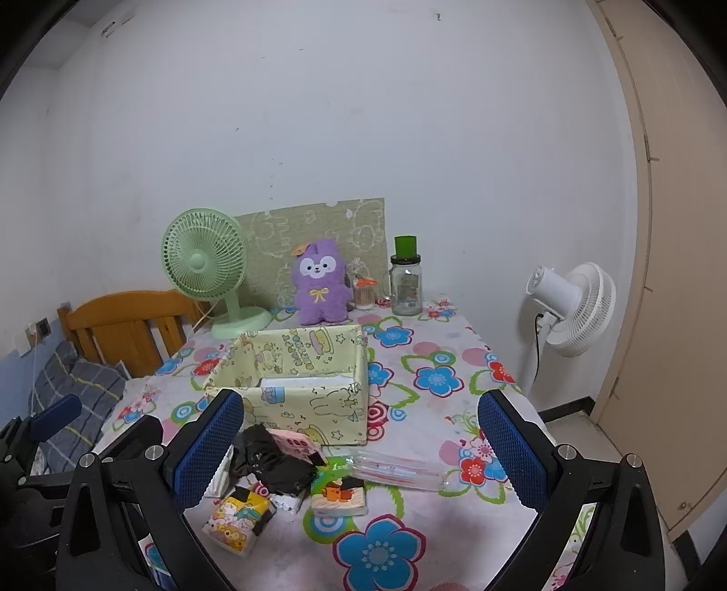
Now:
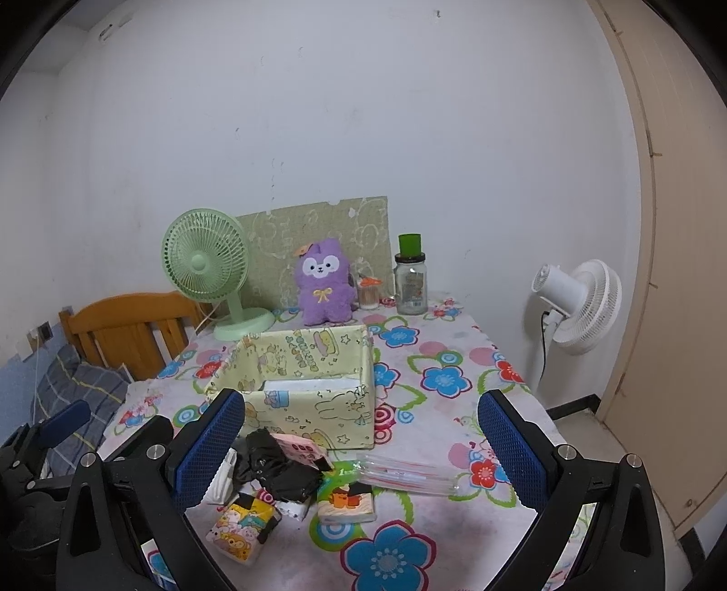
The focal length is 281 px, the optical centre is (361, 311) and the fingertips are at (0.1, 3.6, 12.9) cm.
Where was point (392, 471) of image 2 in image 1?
[384, 466]
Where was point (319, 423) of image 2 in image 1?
[314, 419]
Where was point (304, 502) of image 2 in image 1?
[298, 495]
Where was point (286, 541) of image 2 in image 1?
[280, 533]
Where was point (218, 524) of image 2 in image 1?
[214, 516]
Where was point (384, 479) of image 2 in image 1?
[376, 474]
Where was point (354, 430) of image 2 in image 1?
[348, 426]
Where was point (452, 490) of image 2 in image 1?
[442, 485]
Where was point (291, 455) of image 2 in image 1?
[286, 450]
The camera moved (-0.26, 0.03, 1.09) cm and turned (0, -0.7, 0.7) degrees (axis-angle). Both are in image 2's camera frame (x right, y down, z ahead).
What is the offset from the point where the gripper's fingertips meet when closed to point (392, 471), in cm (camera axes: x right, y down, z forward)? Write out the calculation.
Match in image 1: (384, 466)
Lens distortion: too large to triangulate
Estimated depth ≈ 23.4 cm
Right of the camera ≈ 3.0 cm
Down from the camera ≈ 15.1 cm
Offset = (right, down, depth) - fingertips = (3.0, 15.1, 23.4) - (0.1, 3.6, 12.9) = (2.9, 11.5, 10.5) cm
Between the fingers? no
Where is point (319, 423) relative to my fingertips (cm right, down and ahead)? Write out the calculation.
Match in image 1: (314, 419)
Lens distortion: small
Corrected for the turn = (314, 419) rotated by (0, 0.7, -0.7) degrees = (319, 419)
Disparity in y = 419 - 423 = -4 px, too small to triangulate
Estimated depth ≈ 29.1 cm
Right of the camera ≈ -4.6 cm
Down from the camera ≈ 12.4 cm
Offset = (right, down, depth) - fingertips = (-4.6, 12.4, 29.1) - (0.1, 3.6, 12.9) = (-4.7, 8.8, 16.2) cm
Between the fingers? no
